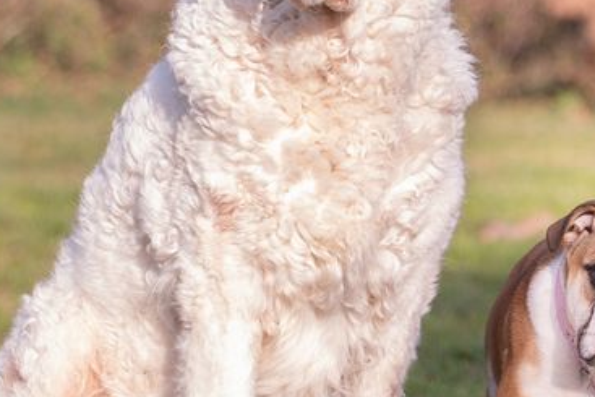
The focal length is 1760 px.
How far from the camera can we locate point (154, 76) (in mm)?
4566

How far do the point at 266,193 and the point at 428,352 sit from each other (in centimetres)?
346

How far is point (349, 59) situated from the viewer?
435cm

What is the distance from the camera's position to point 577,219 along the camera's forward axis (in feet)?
15.8

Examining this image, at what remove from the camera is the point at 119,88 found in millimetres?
16507

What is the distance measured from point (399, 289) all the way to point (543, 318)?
0.58 metres

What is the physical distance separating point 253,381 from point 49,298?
64 cm

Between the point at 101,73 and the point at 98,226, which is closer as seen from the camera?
the point at 98,226

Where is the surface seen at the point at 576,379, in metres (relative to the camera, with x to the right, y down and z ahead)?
(0.75, 0.49, 4.68)

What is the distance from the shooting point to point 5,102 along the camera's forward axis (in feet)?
50.6

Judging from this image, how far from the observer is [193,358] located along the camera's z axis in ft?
14.0

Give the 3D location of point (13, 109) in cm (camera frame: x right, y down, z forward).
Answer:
(-239, -75, 1506)

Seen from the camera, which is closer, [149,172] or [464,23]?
[149,172]

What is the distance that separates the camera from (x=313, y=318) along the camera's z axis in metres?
4.34

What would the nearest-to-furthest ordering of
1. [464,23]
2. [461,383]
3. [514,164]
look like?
[461,383], [514,164], [464,23]

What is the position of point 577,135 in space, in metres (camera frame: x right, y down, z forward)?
(2.24, -0.51, 13.98)

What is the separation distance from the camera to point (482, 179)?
467 inches

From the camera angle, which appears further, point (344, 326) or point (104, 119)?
point (104, 119)

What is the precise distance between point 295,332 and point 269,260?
0.22m

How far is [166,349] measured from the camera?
450cm

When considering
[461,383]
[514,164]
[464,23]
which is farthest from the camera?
[464,23]

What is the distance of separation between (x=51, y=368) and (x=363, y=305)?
2.72 feet

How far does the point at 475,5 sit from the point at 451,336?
8.91m
